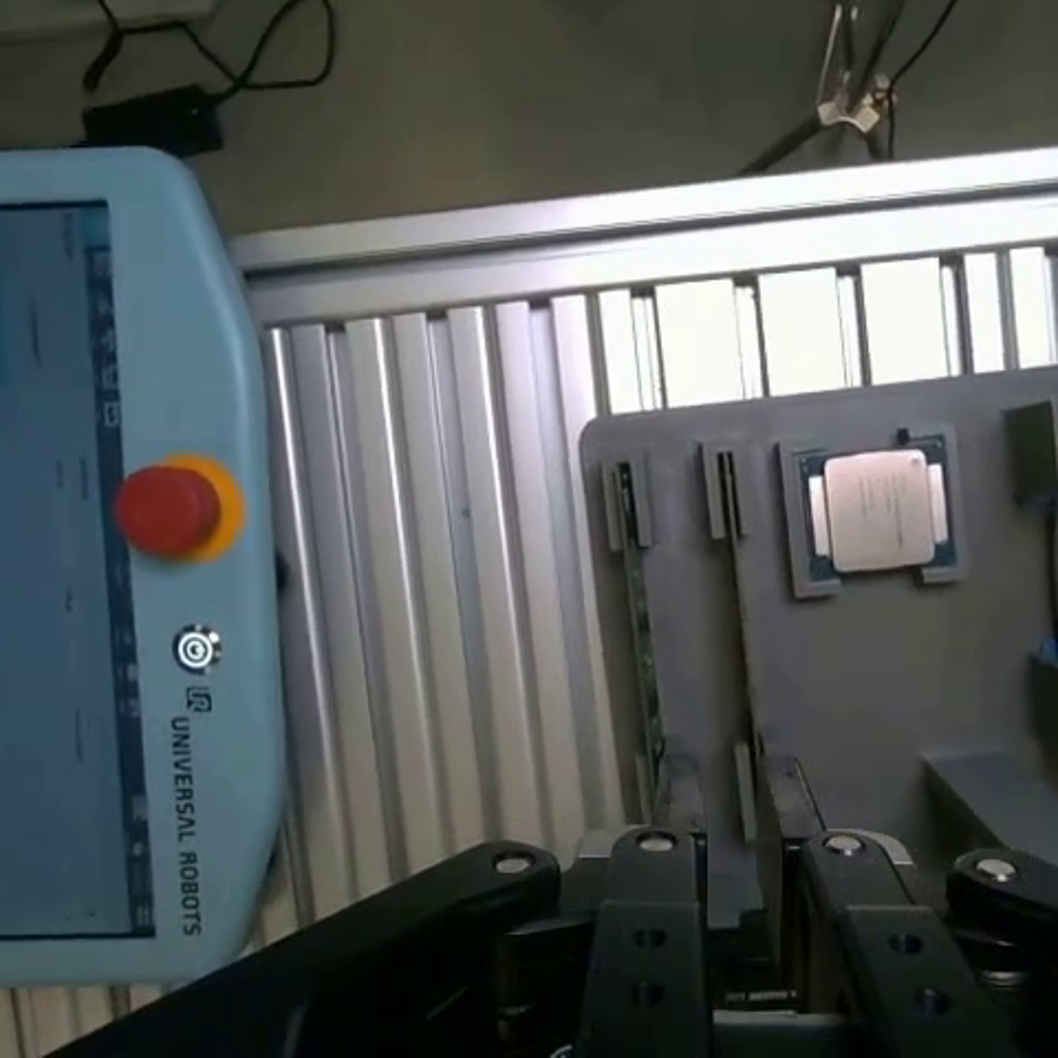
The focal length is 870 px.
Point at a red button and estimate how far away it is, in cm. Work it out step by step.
Position in the image: (164, 505)
Endpoints: (166, 466), (166, 556)
Apparent size = 556 - 466 = 90 px
Physical size ≈ 2.9 cm
Depth = focal length · physical size / apparent size = 870 · 2.9 / 90 = 28.0 cm
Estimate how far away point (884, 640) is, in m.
0.331
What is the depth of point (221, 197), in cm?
118.8
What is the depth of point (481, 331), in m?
0.339
